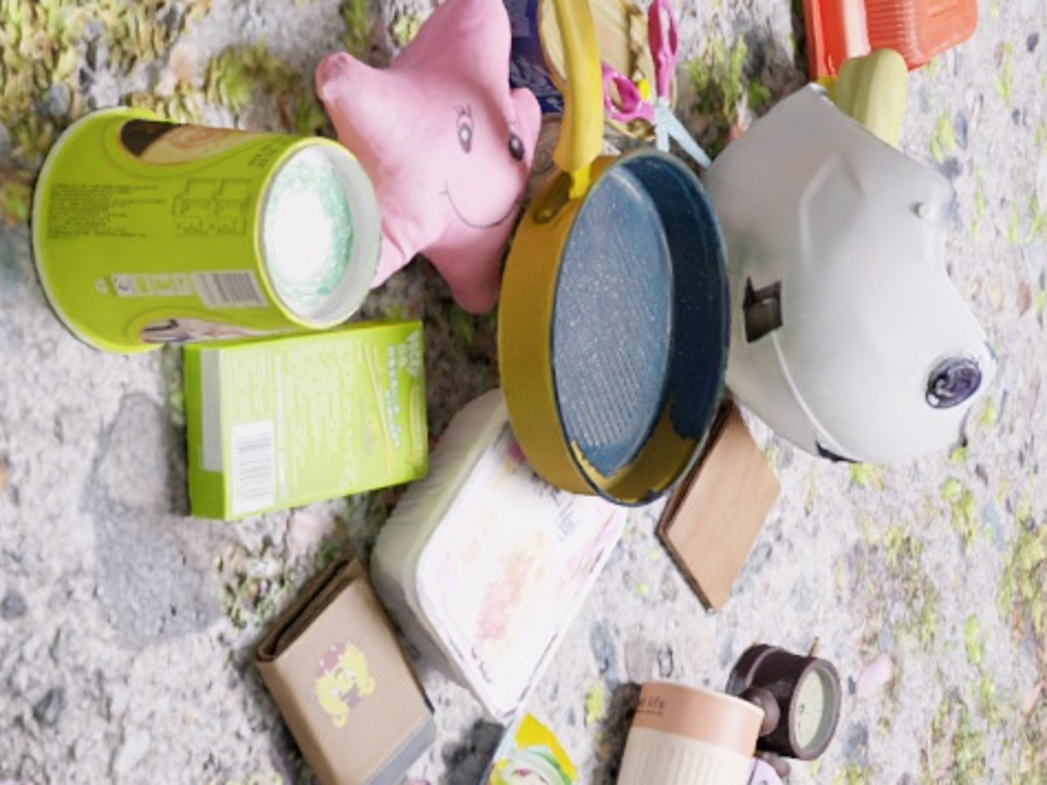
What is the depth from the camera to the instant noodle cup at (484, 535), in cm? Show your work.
Edge pixels: (622, 509), (487, 718)
Actual size across the line of sight: about 13.9 cm
Apparent size = sqrt((622 - 487)^2 + (718 - 509)^2) = 249 px
Focal length: about 2020 px
Distance from the camera = focal length * actual size / apparent size = 2020 * 13.9 / 249 = 112.8 cm
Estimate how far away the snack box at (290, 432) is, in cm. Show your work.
Edge pixels: (185, 422), (428, 422)
Actual size across the line of sight: about 12.3 cm
Apparent size = 428 - 185 = 243 px
Distance from the camera = focal length * actual size / apparent size = 2020 * 12.3 / 243 = 102.2 cm
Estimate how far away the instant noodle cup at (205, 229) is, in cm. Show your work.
Edge pixels: (30, 229), (380, 229)
Actual size across the line of sight: about 15.4 cm
Apparent size = 380 - 30 = 350 px
Distance from the camera = focal length * actual size / apparent size = 2020 * 15.4 / 350 = 88.9 cm
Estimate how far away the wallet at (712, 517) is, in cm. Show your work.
Edge pixels: (731, 398), (708, 610)
Actual size across the line of sight: about 14.6 cm
Apparent size = sqrt((731 - 708)^2 + (610 - 398)^2) = 213 px
Distance from the camera = focal length * actual size / apparent size = 2020 * 14.6 / 213 = 138.5 cm
